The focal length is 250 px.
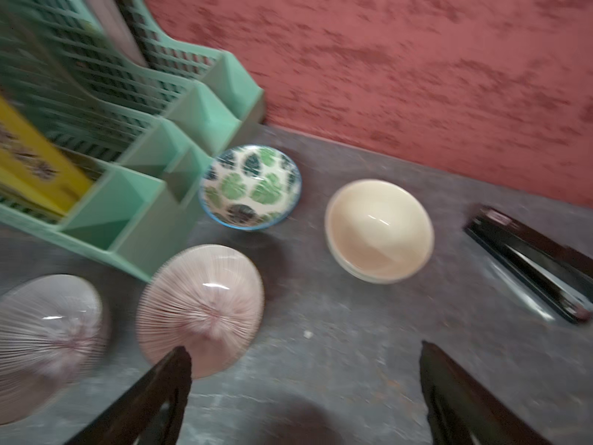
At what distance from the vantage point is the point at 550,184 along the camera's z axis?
365mm

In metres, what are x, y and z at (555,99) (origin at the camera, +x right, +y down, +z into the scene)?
(0.305, -0.135, 0.286)

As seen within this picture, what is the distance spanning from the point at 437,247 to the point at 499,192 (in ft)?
0.464

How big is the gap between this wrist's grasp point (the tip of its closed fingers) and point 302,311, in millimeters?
200

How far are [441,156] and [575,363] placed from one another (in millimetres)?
281

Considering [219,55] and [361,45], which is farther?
[219,55]

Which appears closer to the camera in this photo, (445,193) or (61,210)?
(61,210)

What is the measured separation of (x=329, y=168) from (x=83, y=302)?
0.350 m

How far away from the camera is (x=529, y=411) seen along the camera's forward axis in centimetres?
24.2

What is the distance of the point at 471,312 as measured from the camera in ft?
0.940

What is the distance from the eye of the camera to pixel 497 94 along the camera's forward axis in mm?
304

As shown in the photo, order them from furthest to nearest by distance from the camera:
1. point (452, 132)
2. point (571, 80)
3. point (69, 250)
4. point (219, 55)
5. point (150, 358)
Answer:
1. point (219, 55)
2. point (452, 132)
3. point (69, 250)
4. point (571, 80)
5. point (150, 358)

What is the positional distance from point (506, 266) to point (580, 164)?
0.175 meters

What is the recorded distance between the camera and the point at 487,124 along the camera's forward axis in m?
0.334

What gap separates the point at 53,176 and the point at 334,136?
1.237ft

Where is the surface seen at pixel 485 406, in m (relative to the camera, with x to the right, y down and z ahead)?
(0.049, 0.044, 0.064)

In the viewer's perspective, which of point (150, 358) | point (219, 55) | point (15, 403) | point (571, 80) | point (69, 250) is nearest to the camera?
point (150, 358)

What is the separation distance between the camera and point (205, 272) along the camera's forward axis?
0.886 ft

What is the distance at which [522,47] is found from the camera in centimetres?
26.2

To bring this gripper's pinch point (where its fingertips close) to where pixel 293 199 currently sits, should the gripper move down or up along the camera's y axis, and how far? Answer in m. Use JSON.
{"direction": "up", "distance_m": 0.075}

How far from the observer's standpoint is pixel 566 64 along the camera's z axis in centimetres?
25.9

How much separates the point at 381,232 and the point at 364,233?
0.074ft

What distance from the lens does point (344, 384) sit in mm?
255

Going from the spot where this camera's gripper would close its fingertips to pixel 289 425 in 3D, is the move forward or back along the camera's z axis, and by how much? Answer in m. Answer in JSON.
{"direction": "forward", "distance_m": 0.144}

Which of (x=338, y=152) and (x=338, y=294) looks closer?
(x=338, y=294)

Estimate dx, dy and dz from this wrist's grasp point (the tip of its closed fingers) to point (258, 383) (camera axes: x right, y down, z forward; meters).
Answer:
(-0.040, 0.104, 0.161)

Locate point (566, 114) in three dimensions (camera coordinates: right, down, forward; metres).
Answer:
(0.327, -0.121, 0.293)
